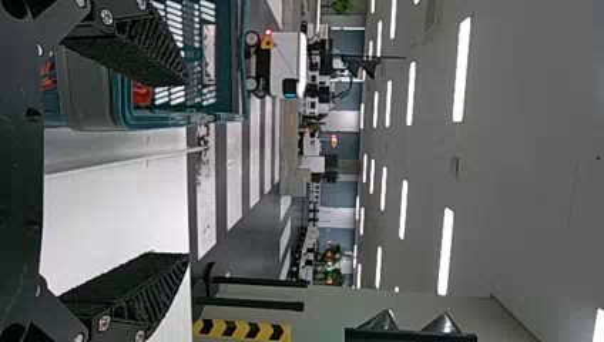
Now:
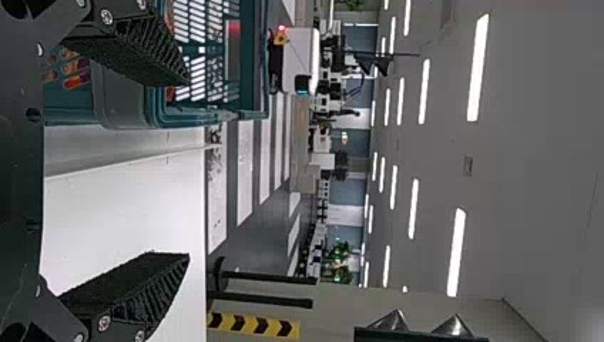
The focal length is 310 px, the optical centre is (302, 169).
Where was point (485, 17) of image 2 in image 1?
[467, 20]
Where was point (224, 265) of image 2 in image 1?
[214, 270]
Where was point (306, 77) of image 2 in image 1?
[294, 81]
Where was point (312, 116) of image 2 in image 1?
[302, 119]
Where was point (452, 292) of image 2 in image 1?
[442, 291]
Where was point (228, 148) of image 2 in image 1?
[217, 153]
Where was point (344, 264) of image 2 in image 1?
[336, 266]
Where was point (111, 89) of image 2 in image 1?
[77, 91]
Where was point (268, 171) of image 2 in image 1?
[258, 175]
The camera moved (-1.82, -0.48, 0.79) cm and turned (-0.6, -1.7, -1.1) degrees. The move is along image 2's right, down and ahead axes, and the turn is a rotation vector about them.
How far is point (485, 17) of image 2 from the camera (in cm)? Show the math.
Match in image 1: (467, 20)
Lens distortion: small
Without the rotation = (467, 20) rotated by (0.6, 1.7, 1.1) degrees = (483, 17)
Parallax in x = 483 - 485 = -2 px, too small to triangulate
Depth by eye: about 365.0 cm
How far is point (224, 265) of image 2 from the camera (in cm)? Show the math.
Match in image 1: (214, 270)
Lens distortion: small
Without the rotation = (214, 270) rotated by (0.6, 1.7, 1.1) degrees = (222, 264)
Parallax in x = 222 - 224 = -2 px, too small to triangulate
Depth by eye: about 292.5 cm
